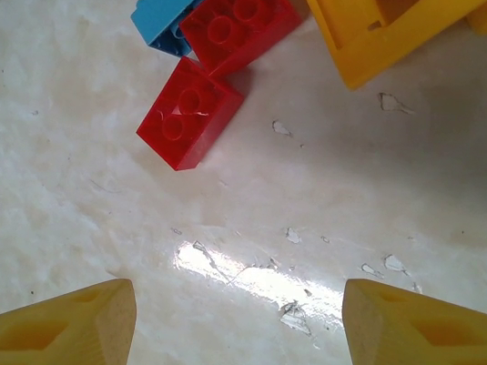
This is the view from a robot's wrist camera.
Input: check: width of the small red plastic lego brick at pixel (195, 106) < 2 centimeters? Answer in JSON.
Output: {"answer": false}
Input: Give me the range from the camera to the small red plastic lego brick at pixel (195, 106). Give it in centimetres. Answer in JSON.
Output: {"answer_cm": 17.5}
